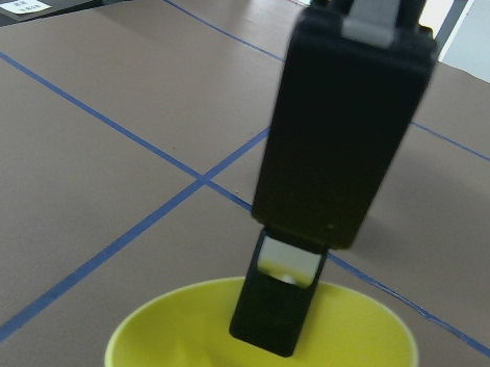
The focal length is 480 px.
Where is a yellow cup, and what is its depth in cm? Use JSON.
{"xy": [174, 357], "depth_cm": 16.3}
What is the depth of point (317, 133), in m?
0.109
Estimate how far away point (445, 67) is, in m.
1.075
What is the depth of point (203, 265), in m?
0.431
